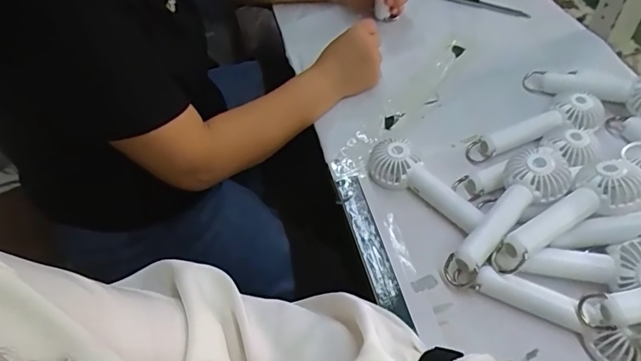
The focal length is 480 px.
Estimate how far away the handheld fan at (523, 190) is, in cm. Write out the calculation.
Opposite edges: (444, 273), (563, 158)
True size ≈ 15.3 cm
Size in pixels = √((563 - 444)² + (273 - 158)²) = 165 px
Depth = focal length × true size / size in pixels = 480 × 15.3 / 165 = 44.5 cm
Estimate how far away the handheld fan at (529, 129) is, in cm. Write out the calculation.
Opposite edges: (466, 150), (604, 110)
True size ≈ 16.0 cm
Size in pixels = √((604 - 466)² + (150 - 110)²) = 144 px
Depth = focal length × true size / size in pixels = 480 × 16.0 / 144 = 53.3 cm
